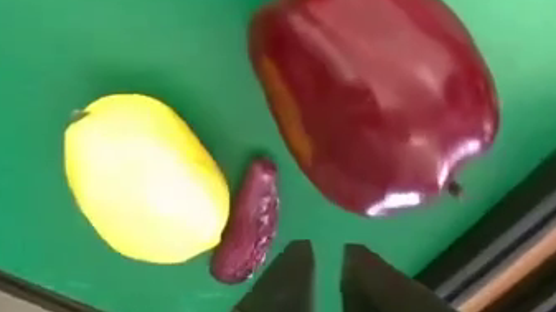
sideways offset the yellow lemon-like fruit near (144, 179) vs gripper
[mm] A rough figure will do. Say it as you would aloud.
Left: fifty-seven millimetres.

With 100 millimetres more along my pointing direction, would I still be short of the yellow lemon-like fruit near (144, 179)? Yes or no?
No.

